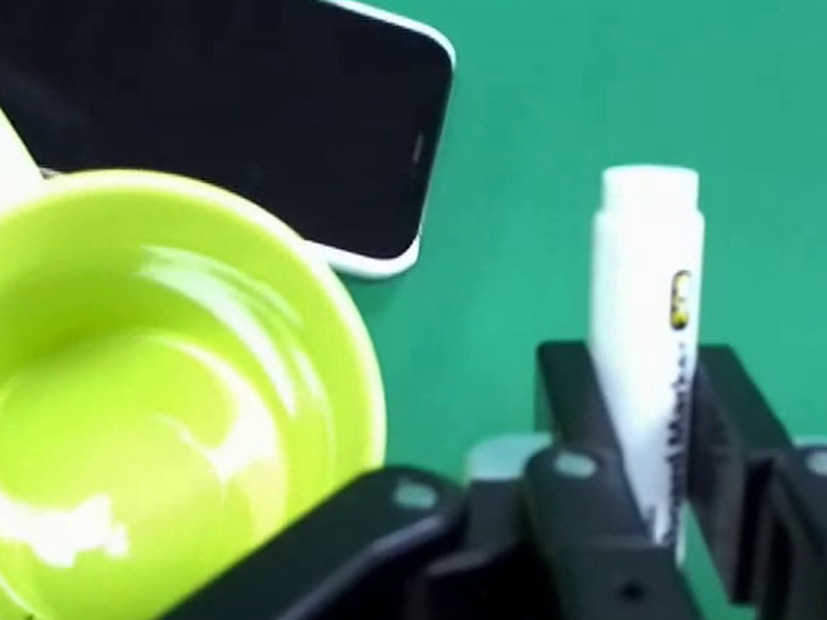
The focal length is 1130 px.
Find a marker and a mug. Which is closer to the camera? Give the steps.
Marker: at (643, 336), depth ≈ 15.7 cm
Mug: at (109, 390), depth ≈ 26.0 cm
Compare the depths: 15.7 < 26.0
Closer: marker
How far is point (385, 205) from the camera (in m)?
0.30
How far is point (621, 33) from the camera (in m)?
0.34
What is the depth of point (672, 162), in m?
0.33
